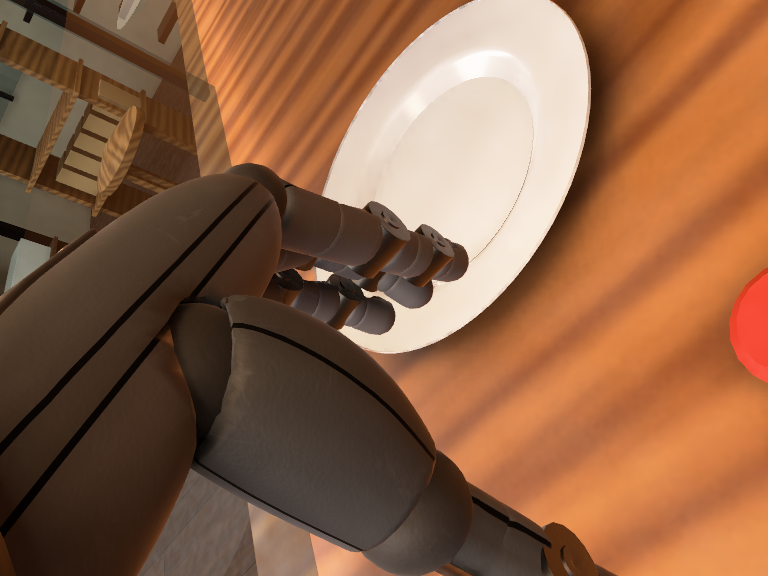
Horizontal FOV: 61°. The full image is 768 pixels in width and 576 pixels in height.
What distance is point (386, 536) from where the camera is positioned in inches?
3.47

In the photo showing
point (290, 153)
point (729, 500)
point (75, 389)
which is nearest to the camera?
point (75, 389)

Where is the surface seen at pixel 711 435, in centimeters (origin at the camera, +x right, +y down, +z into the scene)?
(11.6, 5.2, 23.0)

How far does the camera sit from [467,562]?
0.097 meters

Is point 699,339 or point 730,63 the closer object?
point 699,339

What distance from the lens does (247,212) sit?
0.103 m

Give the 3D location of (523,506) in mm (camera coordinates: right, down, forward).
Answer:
(60, 94, 281)

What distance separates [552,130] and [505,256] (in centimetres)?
6.5

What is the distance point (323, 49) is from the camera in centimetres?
59.8

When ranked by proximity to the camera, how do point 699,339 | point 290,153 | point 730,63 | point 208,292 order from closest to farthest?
point 208,292 < point 699,339 < point 730,63 < point 290,153

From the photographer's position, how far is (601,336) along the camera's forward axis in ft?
0.910

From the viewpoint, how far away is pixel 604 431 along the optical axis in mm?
262

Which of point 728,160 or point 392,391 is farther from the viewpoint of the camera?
point 728,160

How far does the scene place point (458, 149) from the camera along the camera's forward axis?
0.386 metres

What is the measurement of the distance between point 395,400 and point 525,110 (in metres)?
0.294

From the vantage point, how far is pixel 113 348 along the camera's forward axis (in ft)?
0.231

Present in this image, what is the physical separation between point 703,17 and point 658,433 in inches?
7.21

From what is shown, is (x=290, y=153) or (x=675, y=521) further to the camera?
(x=290, y=153)

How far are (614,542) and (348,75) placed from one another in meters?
0.419

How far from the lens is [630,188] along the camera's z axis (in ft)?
0.950

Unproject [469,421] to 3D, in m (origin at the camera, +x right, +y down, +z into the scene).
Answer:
(0.042, 0.065, 0.320)

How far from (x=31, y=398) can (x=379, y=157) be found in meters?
0.395

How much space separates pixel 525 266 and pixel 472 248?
0.036m
